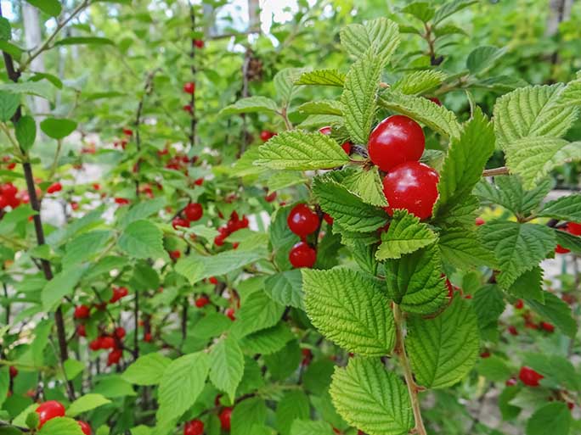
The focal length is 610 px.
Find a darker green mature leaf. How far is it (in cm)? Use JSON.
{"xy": [465, 163], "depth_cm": 13.5}
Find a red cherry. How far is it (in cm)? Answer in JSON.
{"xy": [396, 142], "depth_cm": 14.9}
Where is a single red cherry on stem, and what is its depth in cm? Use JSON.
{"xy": [411, 189], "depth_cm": 14.4}
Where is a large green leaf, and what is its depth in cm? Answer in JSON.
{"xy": [443, 345], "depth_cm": 17.3}
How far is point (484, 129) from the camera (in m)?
0.132
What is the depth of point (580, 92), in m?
0.138
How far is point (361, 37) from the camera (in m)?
0.190
